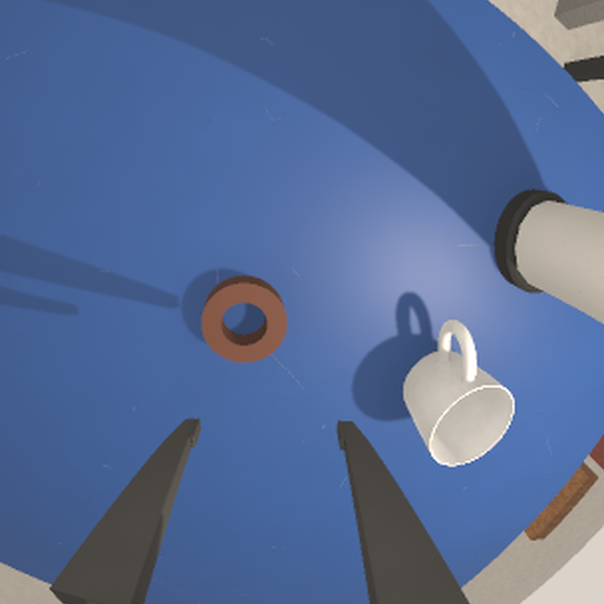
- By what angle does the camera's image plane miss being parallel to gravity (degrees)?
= 68
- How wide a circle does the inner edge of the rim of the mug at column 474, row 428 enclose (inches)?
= 3.0
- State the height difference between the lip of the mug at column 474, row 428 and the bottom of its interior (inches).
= 2.6
